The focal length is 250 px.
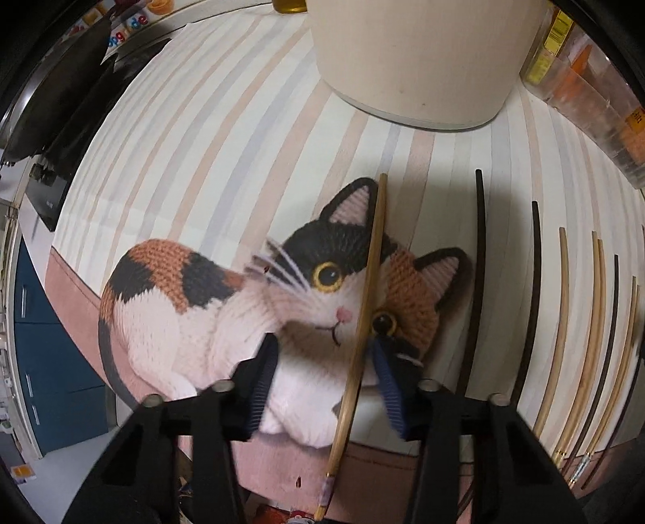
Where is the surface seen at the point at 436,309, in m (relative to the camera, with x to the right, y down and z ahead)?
(0.062, 0.019, 0.126)

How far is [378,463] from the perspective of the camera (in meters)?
0.117

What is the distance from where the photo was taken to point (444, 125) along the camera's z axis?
129mm

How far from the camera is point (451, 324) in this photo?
0.406ft

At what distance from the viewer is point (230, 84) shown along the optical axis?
0.170 meters

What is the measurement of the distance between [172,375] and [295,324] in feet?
0.335

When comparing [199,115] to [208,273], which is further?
[199,115]

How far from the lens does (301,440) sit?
12.5 cm

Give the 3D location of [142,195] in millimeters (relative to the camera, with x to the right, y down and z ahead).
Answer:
(-159, -70, 166)

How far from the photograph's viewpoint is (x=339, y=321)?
0.434ft

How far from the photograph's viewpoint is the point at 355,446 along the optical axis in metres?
0.121

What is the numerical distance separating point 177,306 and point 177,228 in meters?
0.056

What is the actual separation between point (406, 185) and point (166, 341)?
0.190m

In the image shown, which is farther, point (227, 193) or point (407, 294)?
point (227, 193)

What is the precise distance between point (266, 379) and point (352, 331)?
58mm

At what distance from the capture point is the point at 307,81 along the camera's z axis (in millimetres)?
158

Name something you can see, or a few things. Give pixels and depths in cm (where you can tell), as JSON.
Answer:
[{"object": "striped mat", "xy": [202, 161], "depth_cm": 16.0}, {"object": "single light bamboo chopstick", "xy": [369, 282], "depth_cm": 13.1}, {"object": "cream round container", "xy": [423, 60]}]

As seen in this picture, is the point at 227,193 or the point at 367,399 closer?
the point at 367,399
